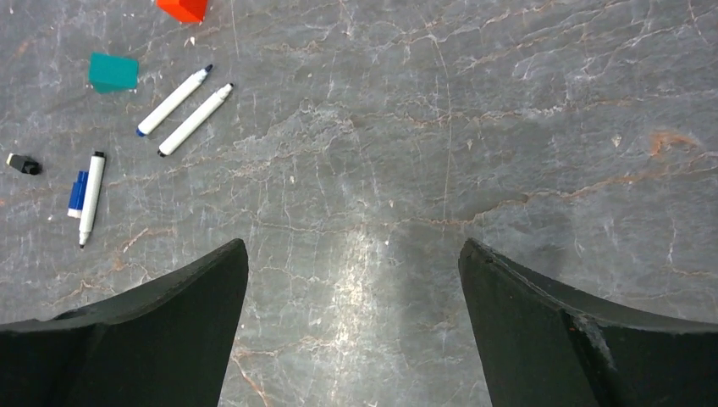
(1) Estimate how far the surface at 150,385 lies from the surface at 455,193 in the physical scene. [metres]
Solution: Approximately 0.174 metres
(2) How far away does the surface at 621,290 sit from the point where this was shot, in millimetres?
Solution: Approximately 178 millimetres
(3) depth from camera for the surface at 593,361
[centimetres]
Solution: Approximately 6.5 centimetres
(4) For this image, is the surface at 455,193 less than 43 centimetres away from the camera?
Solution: Yes
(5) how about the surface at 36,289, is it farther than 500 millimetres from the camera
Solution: No
